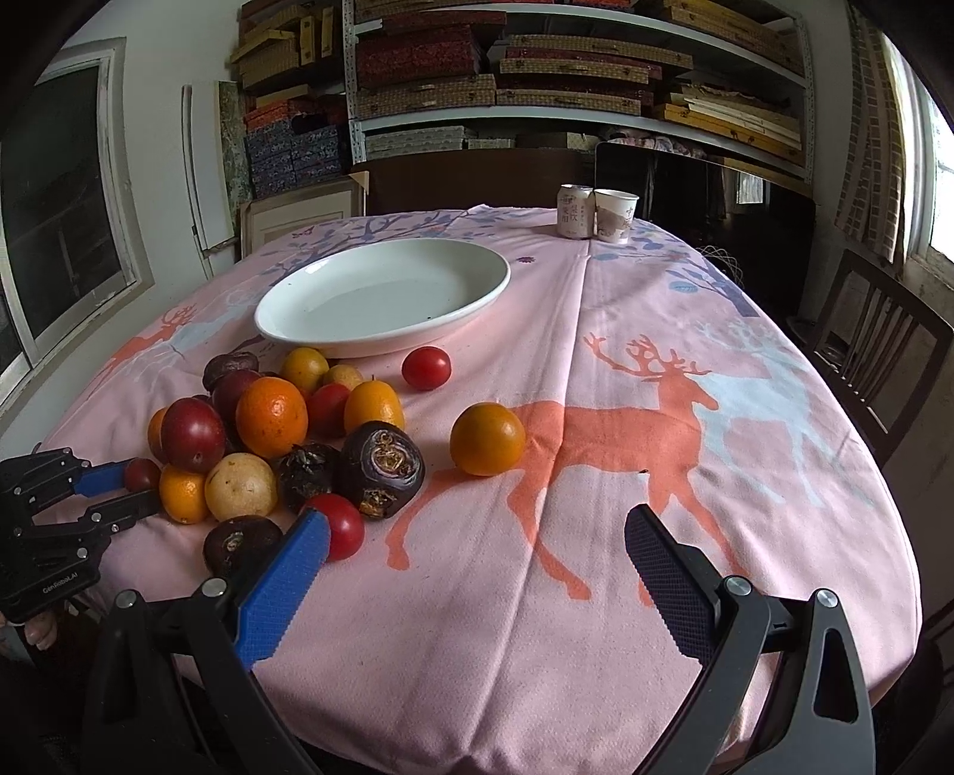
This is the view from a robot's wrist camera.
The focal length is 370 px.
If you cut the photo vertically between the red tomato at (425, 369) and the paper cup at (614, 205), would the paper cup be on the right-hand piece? yes
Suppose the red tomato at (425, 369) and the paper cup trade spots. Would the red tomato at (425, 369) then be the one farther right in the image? yes
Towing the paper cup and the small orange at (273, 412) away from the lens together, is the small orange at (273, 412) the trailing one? yes
